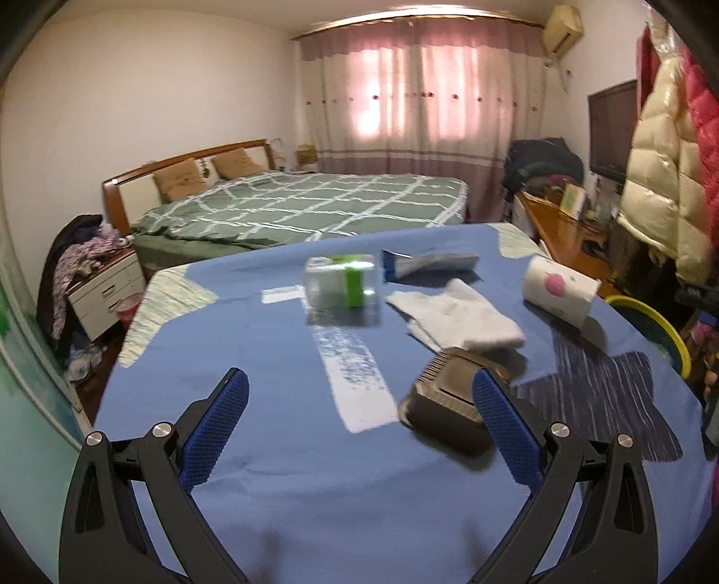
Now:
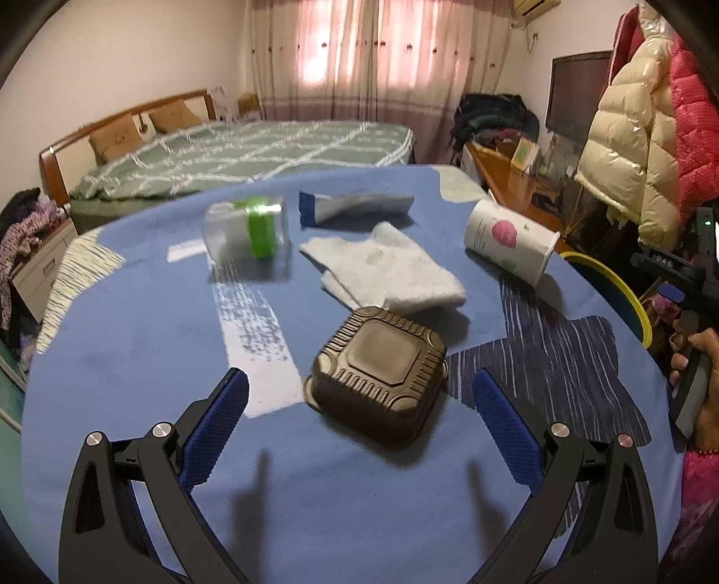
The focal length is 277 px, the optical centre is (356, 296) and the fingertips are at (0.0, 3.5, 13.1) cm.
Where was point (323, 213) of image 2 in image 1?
[402, 270]
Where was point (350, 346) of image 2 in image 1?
[440, 375]
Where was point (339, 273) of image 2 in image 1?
[422, 322]
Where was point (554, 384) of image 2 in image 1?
[596, 409]
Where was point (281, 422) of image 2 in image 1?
[379, 436]
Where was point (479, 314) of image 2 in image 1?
[535, 354]
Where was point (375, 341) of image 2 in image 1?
[458, 372]
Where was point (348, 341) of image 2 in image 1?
[438, 372]
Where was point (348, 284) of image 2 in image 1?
[431, 330]
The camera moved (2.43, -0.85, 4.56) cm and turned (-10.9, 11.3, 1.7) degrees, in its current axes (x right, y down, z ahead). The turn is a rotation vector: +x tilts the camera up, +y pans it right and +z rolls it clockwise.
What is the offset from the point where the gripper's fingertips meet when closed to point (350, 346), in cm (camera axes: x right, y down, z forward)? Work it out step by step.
Same point in image 1: (440, 375)
Lens distortion: too large to triangulate
Depth ≈ 14.3 cm
Right of the camera = (x - centre x) · depth / focal length = (350 - 356) · 14.3 / 277 = -0.3 cm
Down from the camera = (y - centre y) · depth / focal length = (346 - 296) · 14.3 / 277 = 2.6 cm
Offset = (right, down, depth) - fingertips = (-0.3, 2.6, 14.3) - (0.0, 3.5, 13.1) = (-0.3, -0.9, 1.2) cm
Between the fingers? maybe
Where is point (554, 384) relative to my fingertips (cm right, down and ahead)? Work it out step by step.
Same point in image 1: (596, 409)
Lens distortion: too large to triangulate
Depth ≈ 15.4 cm
Right of the camera ≈ 14.3 cm
Down from the camera ≈ 6.4 cm
Offset = (right, down, depth) - fingertips = (14.3, 6.4, 15.4) - (0.0, 3.5, 13.1) = (14.3, 2.9, 2.3) cm
Between the fingers? no
